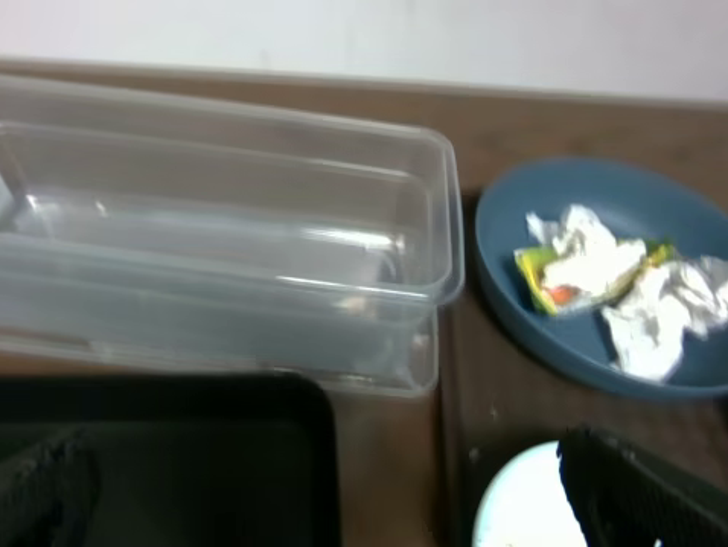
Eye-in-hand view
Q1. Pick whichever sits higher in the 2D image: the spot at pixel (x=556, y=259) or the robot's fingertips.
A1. The spot at pixel (x=556, y=259).

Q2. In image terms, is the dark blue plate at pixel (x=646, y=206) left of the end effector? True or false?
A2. False.

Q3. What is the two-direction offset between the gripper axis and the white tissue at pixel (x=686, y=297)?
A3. 23.5 cm to the right, 8.2 cm down.

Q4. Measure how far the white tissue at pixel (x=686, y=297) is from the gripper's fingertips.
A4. 32.7 cm.

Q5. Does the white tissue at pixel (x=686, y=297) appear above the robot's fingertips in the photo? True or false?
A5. True.

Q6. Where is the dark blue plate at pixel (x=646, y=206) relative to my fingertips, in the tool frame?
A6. 24.9 cm to the right, 4.8 cm down, 29.8 cm forward.

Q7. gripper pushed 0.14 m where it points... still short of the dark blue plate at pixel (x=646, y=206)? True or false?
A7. True.

